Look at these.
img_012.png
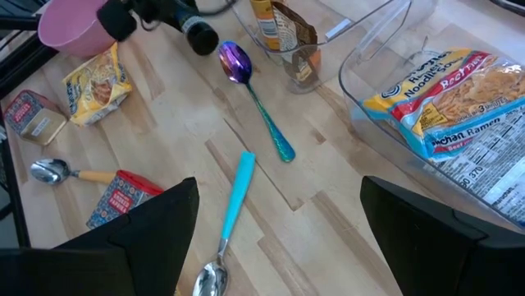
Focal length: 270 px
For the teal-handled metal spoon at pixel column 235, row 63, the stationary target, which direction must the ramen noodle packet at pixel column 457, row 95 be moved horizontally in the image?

left

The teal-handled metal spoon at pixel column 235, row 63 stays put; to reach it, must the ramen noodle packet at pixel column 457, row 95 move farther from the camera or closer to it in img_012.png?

farther

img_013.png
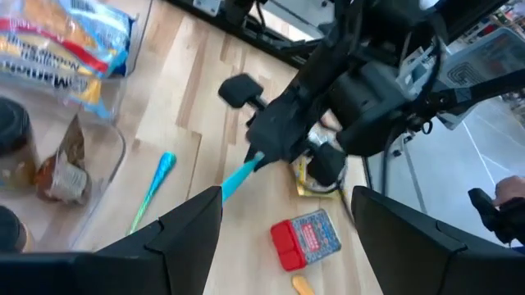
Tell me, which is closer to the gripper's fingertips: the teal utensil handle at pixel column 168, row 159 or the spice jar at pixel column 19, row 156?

spice jar

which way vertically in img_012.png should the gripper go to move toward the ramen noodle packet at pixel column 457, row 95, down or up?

up

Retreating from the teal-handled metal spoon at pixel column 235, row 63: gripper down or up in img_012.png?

down

